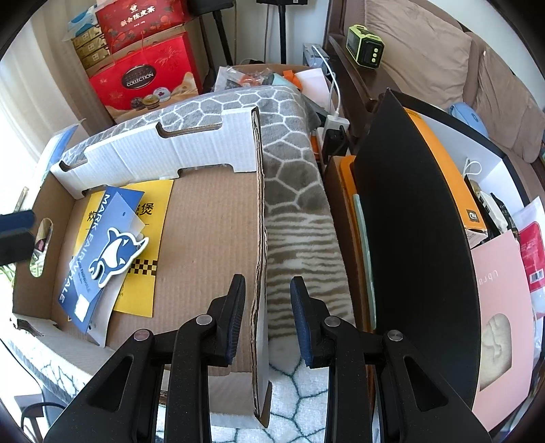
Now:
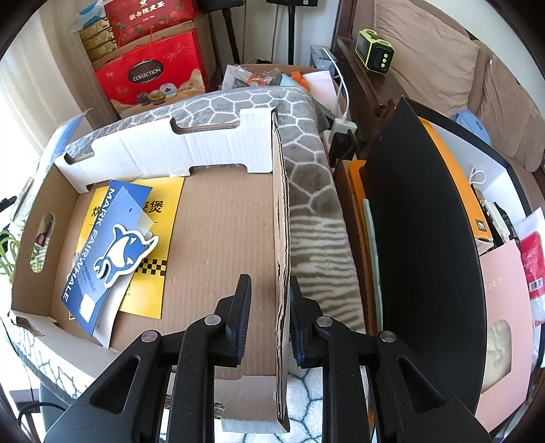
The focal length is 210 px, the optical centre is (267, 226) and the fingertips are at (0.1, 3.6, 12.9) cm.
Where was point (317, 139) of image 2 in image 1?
[304, 136]
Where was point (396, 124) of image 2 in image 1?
[382, 117]
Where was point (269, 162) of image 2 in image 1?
[253, 161]
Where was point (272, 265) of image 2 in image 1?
[255, 262]
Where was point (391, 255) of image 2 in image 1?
[382, 250]
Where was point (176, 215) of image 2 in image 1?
[166, 216]
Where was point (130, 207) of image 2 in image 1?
[123, 211]
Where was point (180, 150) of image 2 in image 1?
[167, 153]
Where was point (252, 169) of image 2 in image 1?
[237, 169]
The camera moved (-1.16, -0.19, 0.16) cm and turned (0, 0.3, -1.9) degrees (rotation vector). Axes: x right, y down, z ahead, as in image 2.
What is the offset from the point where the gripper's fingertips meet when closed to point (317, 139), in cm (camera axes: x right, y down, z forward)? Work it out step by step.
In image 1: (304, 136)
Lens distortion: too large to triangulate
Depth by eye ≈ 20.5 cm
Right of the camera ≈ 5.3 cm
Down from the camera ≈ -9.2 cm
From the fingertips = (right, down, depth) - fingertips = (5.3, -9.2, 20.5) - (0.1, 3.6, 12.9) = (5.2, -12.8, 7.6) cm
Is that point where the fingertips would close? no
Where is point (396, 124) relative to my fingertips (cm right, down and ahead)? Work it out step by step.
In image 1: (382, 117)
Lens distortion: too large to triangulate
Depth by eye ≈ 15.4 cm
Right of the camera ≈ 12.2 cm
Down from the camera ≈ -9.7 cm
From the fingertips = (right, down, depth) - fingertips = (12.2, -9.7, 15.4) - (0.1, 3.6, 12.9) = (12.1, -13.3, 2.5) cm
Is that point where the fingertips would close? no
